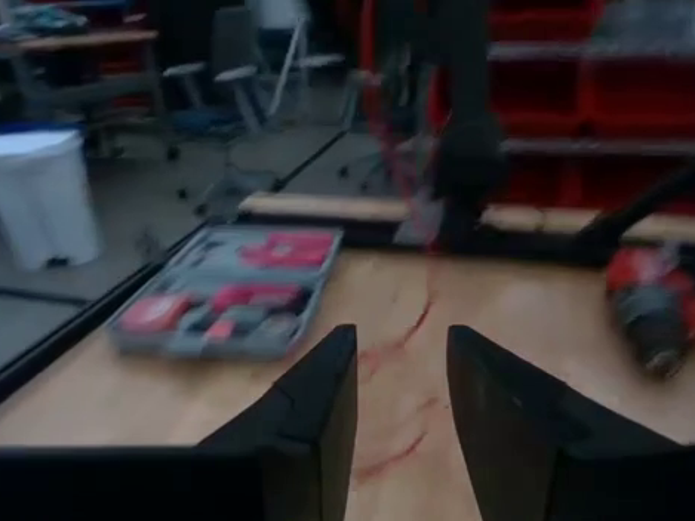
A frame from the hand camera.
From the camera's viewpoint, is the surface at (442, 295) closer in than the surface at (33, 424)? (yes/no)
no

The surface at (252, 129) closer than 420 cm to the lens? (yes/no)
yes

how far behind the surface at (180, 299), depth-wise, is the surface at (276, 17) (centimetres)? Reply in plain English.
Estimated 441.7 cm.

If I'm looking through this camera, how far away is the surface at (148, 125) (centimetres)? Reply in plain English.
I'd estimate 438.5 cm.

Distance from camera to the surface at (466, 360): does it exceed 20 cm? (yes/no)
no

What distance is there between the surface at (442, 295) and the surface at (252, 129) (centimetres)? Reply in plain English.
About 265.4 cm apart.

